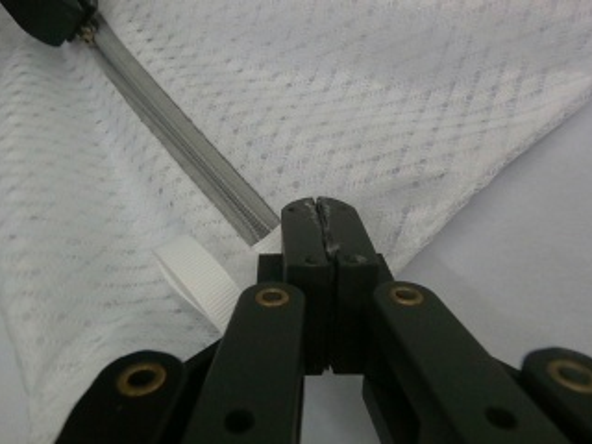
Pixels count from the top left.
The distance from the camera to the zipper at (167, 121) comes out to 13.4 cm.
The spot at pixel (219, 89) appears at a camera distance of 13.9 cm.
Seen from the camera, of the spot at pixel (380, 394) and the spot at pixel (126, 208) the further one is the spot at pixel (126, 208).
Subtracting the depth of the spot at pixel (346, 169) from that of the spot at pixel (441, 110) gives 2.1 cm.
The segment joining the zipper at (167, 121) and the spot at pixel (380, 394) has a length of 10.7 cm.
Looking through the camera, the spot at pixel (102, 24) is about 17.0 cm away.
